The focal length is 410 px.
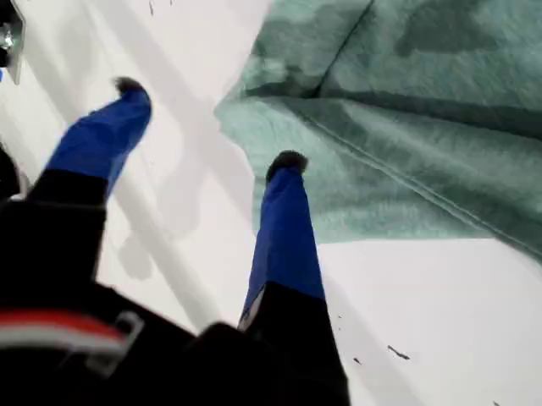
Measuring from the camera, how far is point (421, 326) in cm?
23.2

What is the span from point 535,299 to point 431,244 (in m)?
0.049

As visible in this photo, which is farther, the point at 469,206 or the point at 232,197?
the point at 232,197

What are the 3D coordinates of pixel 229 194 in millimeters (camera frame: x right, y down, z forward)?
(-27, -6, 296)

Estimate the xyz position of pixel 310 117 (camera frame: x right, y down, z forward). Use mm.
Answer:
(21, -43, 207)

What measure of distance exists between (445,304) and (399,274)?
0.027 meters

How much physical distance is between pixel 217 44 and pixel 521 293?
0.672ft

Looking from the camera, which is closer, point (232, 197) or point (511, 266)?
point (511, 266)

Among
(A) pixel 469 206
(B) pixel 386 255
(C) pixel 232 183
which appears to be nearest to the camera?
(A) pixel 469 206

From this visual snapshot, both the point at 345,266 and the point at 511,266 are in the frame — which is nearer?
the point at 511,266

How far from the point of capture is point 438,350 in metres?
0.230

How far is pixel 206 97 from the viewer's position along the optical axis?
271mm

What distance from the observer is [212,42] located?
24.8 centimetres

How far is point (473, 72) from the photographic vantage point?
15.9 centimetres

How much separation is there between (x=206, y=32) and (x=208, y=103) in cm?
4.3

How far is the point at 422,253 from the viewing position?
0.212 meters

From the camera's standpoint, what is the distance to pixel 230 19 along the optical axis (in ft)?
0.759

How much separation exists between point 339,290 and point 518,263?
10.7cm

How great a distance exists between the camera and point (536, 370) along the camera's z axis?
0.195 meters

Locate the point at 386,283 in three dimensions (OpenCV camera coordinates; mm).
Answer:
(67, 46, 236)

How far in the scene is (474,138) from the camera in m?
0.161

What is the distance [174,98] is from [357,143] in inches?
6.04

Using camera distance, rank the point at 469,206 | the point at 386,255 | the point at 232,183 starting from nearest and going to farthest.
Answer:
the point at 469,206
the point at 386,255
the point at 232,183
